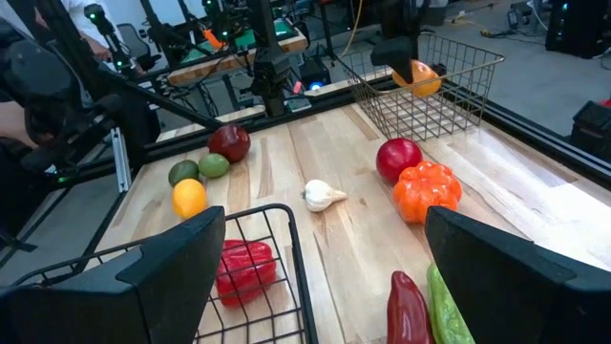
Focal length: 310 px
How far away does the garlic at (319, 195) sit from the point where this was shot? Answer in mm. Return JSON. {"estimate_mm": 444}
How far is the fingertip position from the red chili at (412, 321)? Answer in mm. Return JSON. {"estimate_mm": 209}
